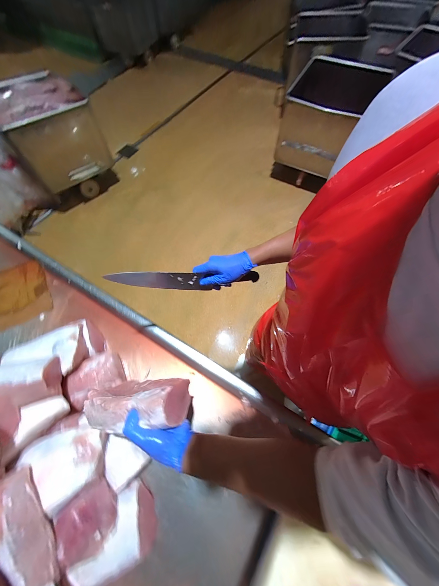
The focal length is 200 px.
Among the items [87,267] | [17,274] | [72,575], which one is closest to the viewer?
[72,575]

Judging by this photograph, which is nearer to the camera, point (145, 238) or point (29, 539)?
point (29, 539)

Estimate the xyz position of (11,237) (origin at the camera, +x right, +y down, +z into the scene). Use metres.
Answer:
(-0.810, -0.215, 0.766)

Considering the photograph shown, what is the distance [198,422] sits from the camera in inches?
20.27

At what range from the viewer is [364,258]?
0.578 ft

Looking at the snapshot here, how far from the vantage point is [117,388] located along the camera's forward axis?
1.401ft

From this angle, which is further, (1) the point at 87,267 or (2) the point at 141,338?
(1) the point at 87,267

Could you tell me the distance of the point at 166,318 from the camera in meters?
1.515

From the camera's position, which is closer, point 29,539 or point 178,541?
point 29,539

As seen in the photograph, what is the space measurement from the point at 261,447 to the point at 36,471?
448mm

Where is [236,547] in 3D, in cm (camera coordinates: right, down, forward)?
(3.8, 56.1, 43.4)

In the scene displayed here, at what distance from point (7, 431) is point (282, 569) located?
0.542m

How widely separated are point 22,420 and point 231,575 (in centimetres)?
55.0

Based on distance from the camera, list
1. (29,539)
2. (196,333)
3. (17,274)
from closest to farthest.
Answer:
(29,539)
(17,274)
(196,333)

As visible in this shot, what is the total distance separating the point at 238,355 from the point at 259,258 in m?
1.069

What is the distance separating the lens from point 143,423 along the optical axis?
330 millimetres

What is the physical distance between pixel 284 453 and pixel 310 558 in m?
0.155

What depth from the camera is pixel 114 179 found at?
2216 millimetres

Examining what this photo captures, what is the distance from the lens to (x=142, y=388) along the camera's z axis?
1.285 ft

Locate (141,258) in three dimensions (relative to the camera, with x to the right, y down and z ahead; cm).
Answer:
(-74.1, -32.8, 187.3)

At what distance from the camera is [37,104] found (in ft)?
5.059

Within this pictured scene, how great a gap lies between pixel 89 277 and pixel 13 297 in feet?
3.879

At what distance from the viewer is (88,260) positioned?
176.9 centimetres
